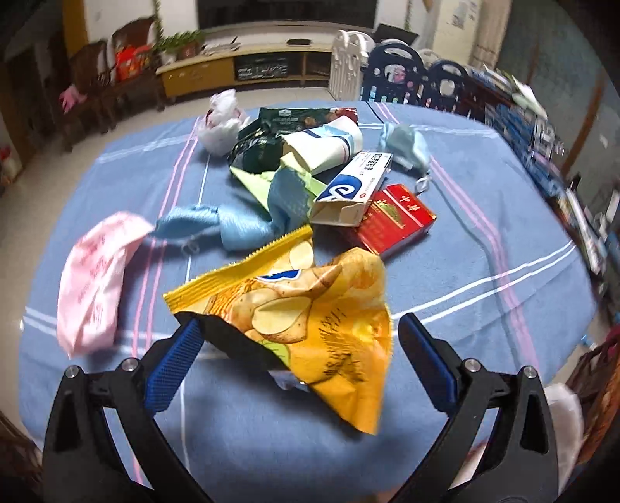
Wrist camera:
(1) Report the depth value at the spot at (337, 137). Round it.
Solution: 9in
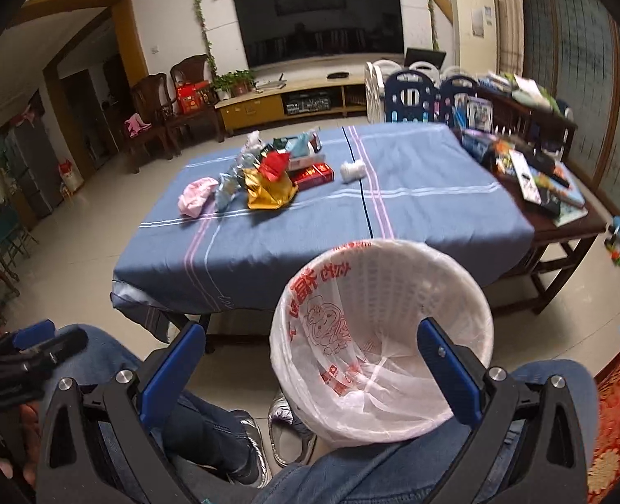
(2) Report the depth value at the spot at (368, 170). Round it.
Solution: 22in
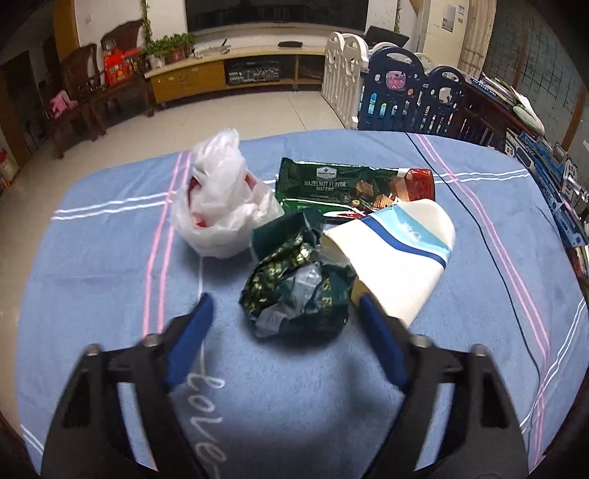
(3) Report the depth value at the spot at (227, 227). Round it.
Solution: 5in
